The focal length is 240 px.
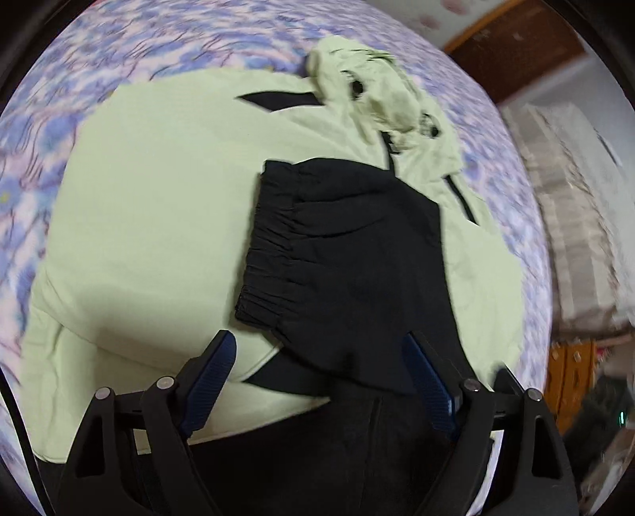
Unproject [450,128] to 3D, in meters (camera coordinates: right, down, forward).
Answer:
(0.228, -0.237, 0.317)

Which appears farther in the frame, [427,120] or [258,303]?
[427,120]

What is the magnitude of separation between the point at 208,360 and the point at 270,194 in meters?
0.108

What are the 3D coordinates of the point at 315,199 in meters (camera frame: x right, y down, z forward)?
(-0.001, -0.047, 0.163)

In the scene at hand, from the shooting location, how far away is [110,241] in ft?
0.367

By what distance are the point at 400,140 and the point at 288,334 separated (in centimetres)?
26.9

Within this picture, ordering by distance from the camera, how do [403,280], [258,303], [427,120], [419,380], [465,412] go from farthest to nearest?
[427,120]
[403,280]
[258,303]
[419,380]
[465,412]

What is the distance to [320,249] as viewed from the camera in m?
0.161

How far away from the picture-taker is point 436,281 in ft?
0.688

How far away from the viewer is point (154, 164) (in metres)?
0.133

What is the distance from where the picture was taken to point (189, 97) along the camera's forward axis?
15.5cm

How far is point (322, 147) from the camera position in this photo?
195 mm

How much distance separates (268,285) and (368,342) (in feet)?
0.259

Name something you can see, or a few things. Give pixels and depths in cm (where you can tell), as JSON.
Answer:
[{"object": "gathered cuff", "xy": [270, 245], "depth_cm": 14.7}, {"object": "pale green hooded jacket", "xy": [158, 222]}, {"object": "purple flowered sheet", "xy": [118, 52]}, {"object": "orange cabinet", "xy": [571, 369]}]

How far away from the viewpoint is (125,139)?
0.125m

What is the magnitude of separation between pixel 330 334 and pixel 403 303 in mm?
68

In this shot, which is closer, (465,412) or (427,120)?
(465,412)

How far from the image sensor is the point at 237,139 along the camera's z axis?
0.542 feet
